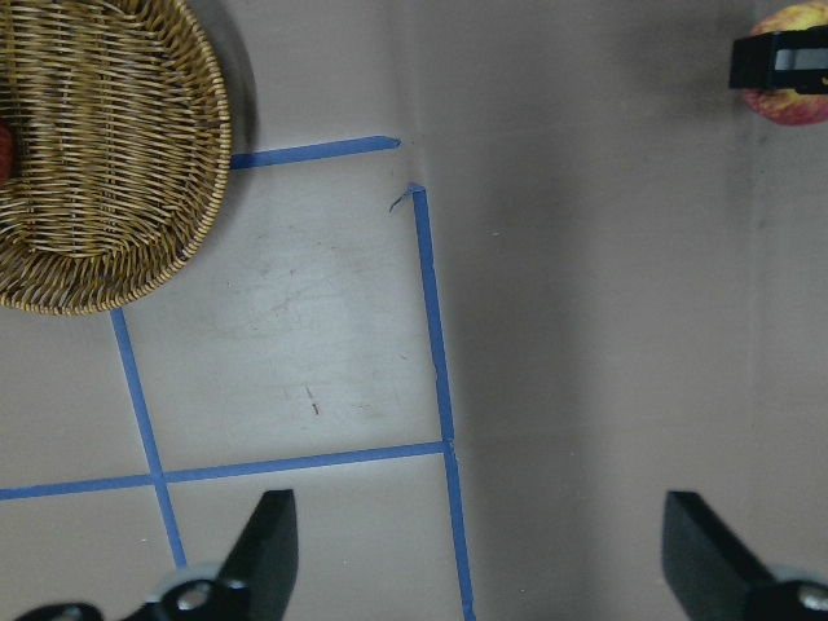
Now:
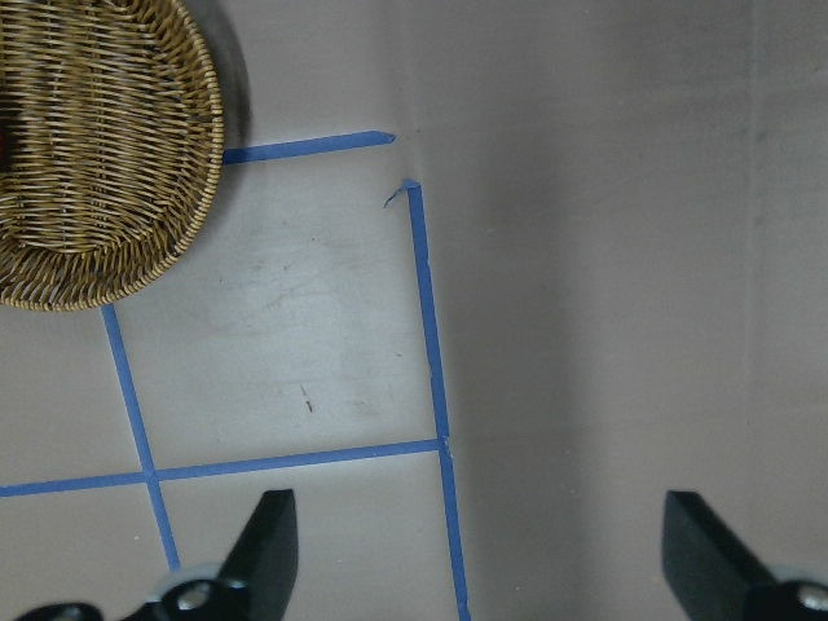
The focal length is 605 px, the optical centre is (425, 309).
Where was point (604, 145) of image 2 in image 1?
[608, 149]
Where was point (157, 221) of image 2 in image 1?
[165, 226]
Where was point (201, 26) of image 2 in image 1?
[208, 34]
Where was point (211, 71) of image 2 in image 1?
[219, 78]
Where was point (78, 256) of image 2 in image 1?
[87, 260]
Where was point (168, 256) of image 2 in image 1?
[176, 260]
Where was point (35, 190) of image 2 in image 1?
[45, 195]
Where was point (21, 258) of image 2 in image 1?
[31, 262]
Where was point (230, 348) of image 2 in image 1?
[237, 351]
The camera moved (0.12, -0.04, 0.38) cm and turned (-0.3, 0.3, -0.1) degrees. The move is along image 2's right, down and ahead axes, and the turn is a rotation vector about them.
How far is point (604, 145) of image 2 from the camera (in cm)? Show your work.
Match in image 1: (608, 149)
Lens distortion: small
With the camera's turn undone = (608, 149) rotated by (0.3, -0.3, 0.1) degrees = (605, 146)
Parallax in x = 605 - 604 = 1 px, too small to triangulate
Estimated depth ~ 41.6 cm
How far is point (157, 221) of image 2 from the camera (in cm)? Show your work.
Match in image 1: (165, 226)
Lens distortion: small
With the camera's turn undone = (165, 226) rotated by (0.3, -0.3, 0.1) degrees = (161, 222)
Parallax in x = 161 - 157 = 4 px, too small to triangulate
Estimated depth ~ 41.7 cm
